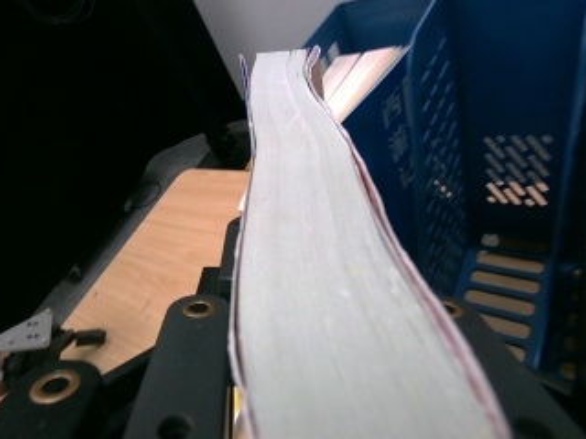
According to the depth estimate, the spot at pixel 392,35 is 0.32 meters from the camera.
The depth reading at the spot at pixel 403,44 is 0.32 meters.
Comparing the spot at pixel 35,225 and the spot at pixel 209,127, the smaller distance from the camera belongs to the spot at pixel 35,225.
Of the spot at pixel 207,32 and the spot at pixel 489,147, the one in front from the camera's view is the spot at pixel 489,147.
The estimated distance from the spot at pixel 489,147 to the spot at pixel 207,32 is 1.44 meters.
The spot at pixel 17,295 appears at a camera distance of 1.40 meters.
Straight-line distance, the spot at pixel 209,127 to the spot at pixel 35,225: 0.80 meters.
